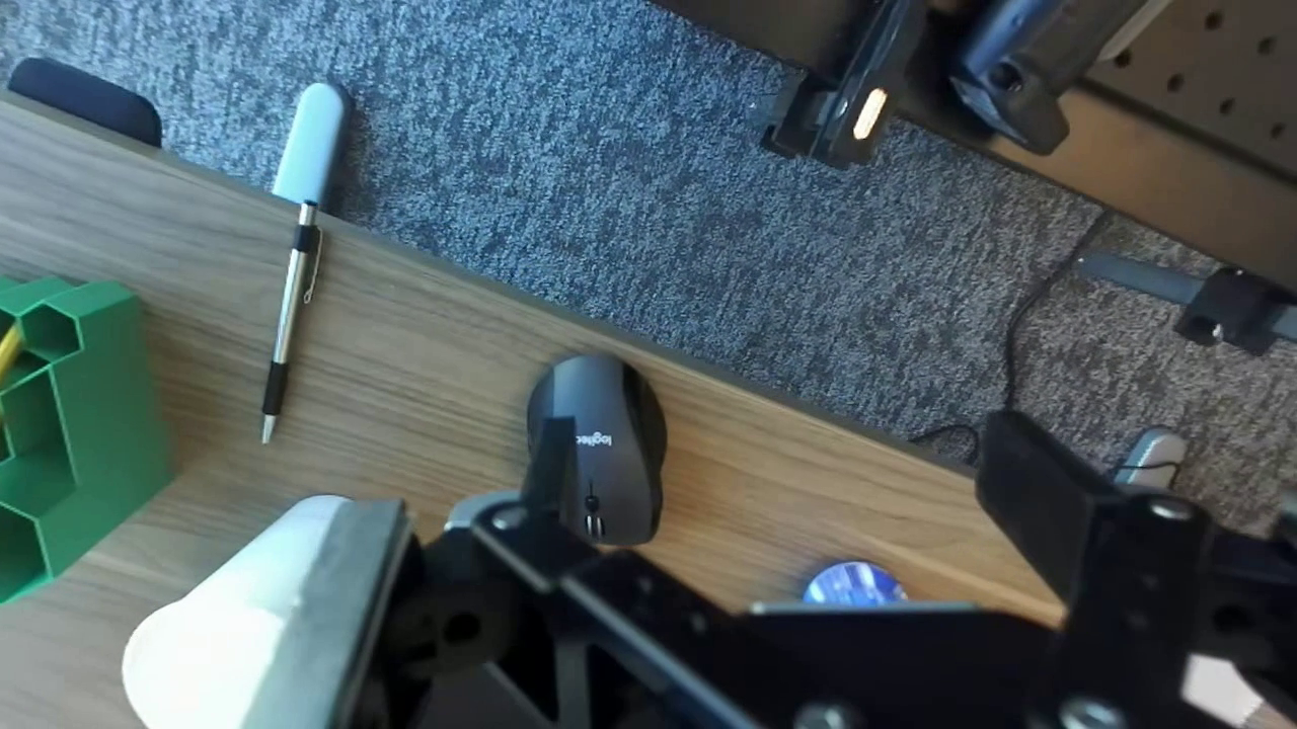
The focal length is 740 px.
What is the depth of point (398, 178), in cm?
104.5
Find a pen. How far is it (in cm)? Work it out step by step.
Position in the image: (304, 254)
Endpoints: (272, 434), (315, 203)
Size in the image = √((315 − 272)² + (434 − 203)²) = 235 px
Physical size ≈ 12.0 cm
Distance = focal length × physical size ÷ size in the image = 740 × 12.0 ÷ 235 = 37.8 cm
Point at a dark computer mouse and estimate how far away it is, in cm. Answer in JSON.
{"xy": [592, 391], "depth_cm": 34.4}
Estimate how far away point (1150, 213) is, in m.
0.32
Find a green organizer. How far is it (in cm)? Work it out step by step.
Position in the image: (83, 443)
Endpoints: (85, 285), (85, 552)
Size in the image = 552 − 285 = 267 px
Physical size ≈ 12.0 cm
Distance = focal length × physical size ÷ size in the image = 740 × 12.0 ÷ 267 = 33.3 cm
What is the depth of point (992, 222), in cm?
106.4
